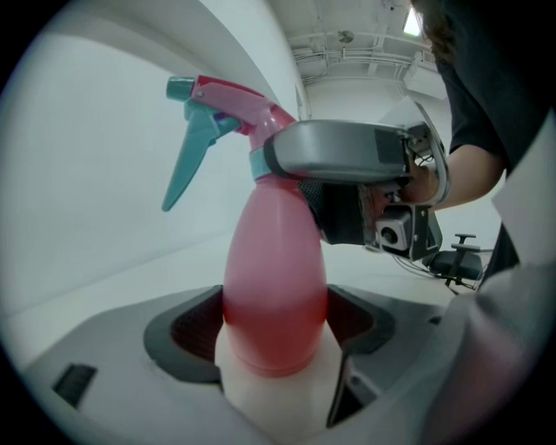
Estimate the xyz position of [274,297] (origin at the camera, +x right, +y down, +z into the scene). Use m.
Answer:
(-0.001, 0.046, 0.074)

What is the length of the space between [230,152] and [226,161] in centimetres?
5.4

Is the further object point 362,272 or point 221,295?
point 362,272

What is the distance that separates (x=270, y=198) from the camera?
0.091m

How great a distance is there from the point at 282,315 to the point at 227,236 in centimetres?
44.0

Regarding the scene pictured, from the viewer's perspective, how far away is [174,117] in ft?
0.861

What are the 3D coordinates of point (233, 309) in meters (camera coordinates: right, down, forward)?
(-0.032, 0.064, 0.083)

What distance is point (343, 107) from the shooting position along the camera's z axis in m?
1.632

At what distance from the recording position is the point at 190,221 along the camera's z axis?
0.373 m

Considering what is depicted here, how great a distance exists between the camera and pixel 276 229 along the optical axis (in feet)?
0.273

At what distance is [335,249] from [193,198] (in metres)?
0.447

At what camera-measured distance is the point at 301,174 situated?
2.40 inches

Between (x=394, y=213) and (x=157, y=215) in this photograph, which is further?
(x=157, y=215)

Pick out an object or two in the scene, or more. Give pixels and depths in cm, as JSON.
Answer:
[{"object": "pink spray bottle", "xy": [273, 295], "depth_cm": 7.4}]

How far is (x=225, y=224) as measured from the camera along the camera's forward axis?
0.527 m

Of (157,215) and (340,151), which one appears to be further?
(157,215)

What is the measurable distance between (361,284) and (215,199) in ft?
1.661

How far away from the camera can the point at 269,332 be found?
7.3 centimetres
